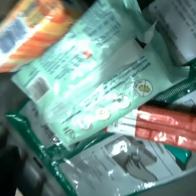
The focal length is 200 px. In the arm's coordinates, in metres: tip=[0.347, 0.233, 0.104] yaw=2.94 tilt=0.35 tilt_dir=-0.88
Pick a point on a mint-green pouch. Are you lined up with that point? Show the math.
Mint-green pouch: pixel (92, 86)
Where the gripper would land: (130, 114)
Gap right in the picture ~ -0.028 m
Gap up in the picture ~ 0.020 m
Picture right, in the arm's axes = (cos(yaw), sin(yaw)) = (cos(2.94), sin(2.94)) = (-0.980, 0.200)
Picture up, in the arm's axes = (-sin(yaw), cos(yaw)) = (-0.200, -0.980)
Move = gap right * picture right + gap up * picture up = -0.028 * (-0.980, 0.200) + 0.020 * (-0.200, -0.980) = (0.023, -0.025) m
New position = tip + move = (0.347, 0.233) + (0.023, -0.025) = (0.370, 0.208) m
Distance to move = sqrt(0.023**2 + (-0.025)**2) = 0.034 m
Lined up (within 0.02 m)? 0.034 >= 0.02, so no
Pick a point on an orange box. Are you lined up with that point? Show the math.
Orange box: pixel (22, 21)
Where the gripper would land: (130, 114)
Gap right in the picture ~ -0.066 m
Gap up in the picture ~ 0.064 m
Picture right, in the arm's axes = (cos(yaw), sin(yaw)) = (cos(2.94), sin(2.94)) = (-0.980, 0.200)
Picture up, in the arm's axes = (-sin(yaw), cos(yaw)) = (-0.200, -0.980)
Move = gap right * picture right + gap up * picture up = -0.066 * (-0.980, 0.200) + 0.064 * (-0.200, -0.980) = (0.052, -0.076) m
New position = tip + move = (0.347, 0.233) + (0.052, -0.076) = (0.399, 0.157) m
Distance to move = sqrt(0.052**2 + (-0.076)**2) = 0.092 m
Lined up (within 0.02 m)? 0.092 >= 0.02, so no
